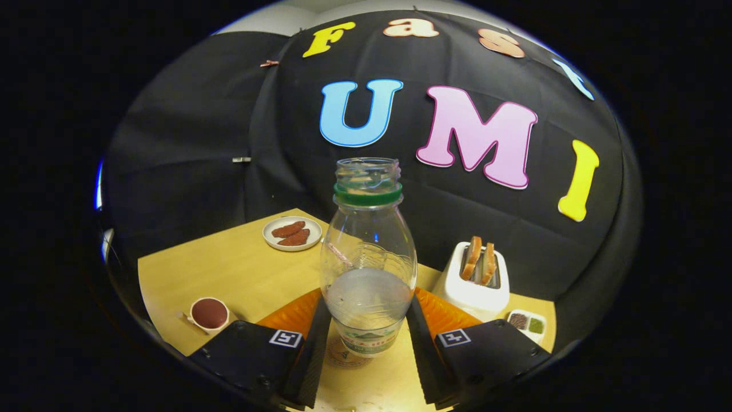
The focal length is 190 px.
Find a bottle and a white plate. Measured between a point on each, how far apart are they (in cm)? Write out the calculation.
Bottle: at (367, 252), depth ≈ 9.0 cm
White plate: at (286, 221), depth ≈ 66.4 cm
Gap in the image plane ≈ 32.2 cm
Depth gap = 66.4 - 9.0 = 57.4 cm
Total distance = √(gap in the image plane² + depth gap²) = √(32.2² + 57.4²) = 65.8 cm
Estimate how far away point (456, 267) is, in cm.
28.2
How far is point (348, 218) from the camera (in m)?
0.091
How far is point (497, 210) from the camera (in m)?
0.450
